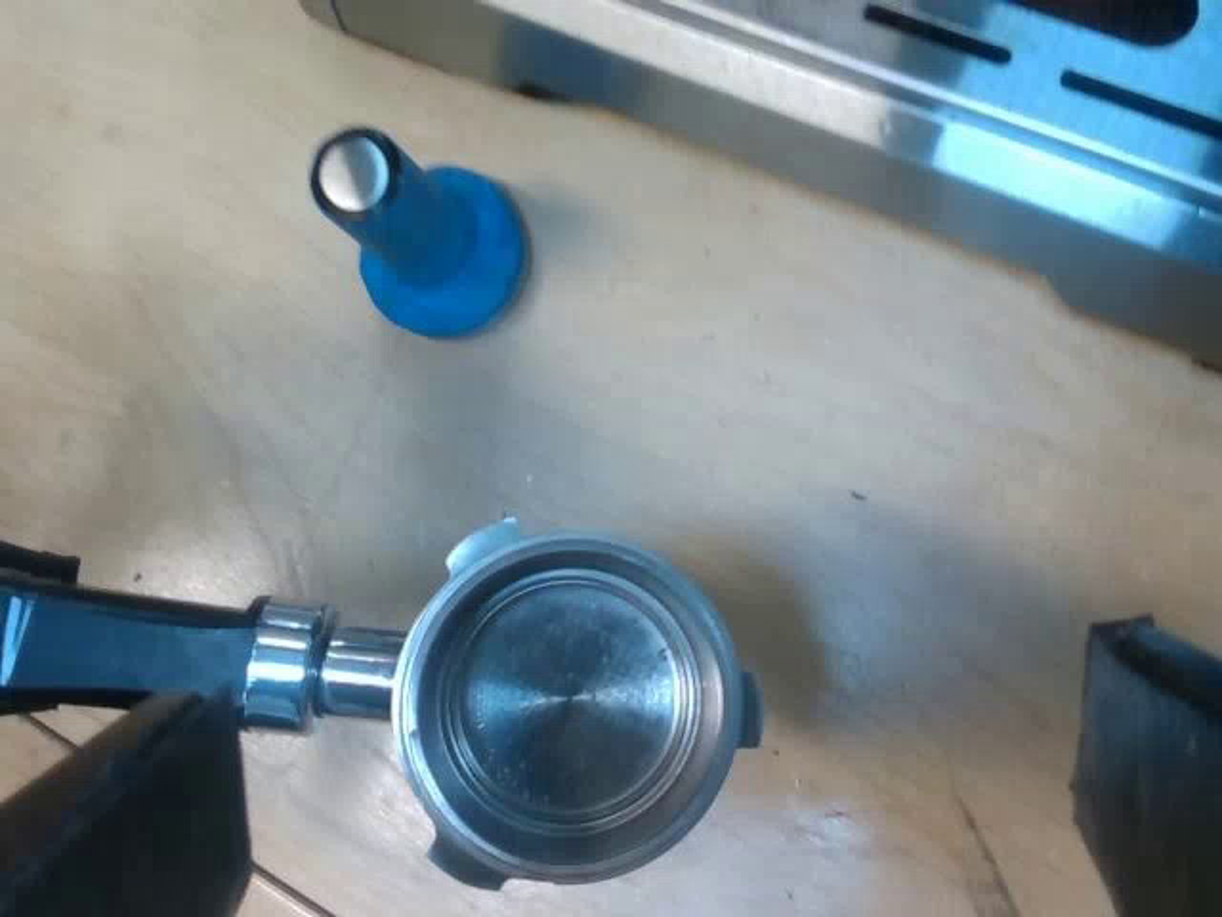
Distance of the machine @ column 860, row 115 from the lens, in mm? About 280 millimeters.
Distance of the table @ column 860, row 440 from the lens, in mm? About 325 millimeters.
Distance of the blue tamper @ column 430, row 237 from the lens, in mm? About 314 millimeters.
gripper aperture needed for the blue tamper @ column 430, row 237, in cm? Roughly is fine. I'd put it at 5 centimeters.
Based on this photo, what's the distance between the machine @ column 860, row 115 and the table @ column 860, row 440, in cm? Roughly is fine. My estimate is 9 centimeters.
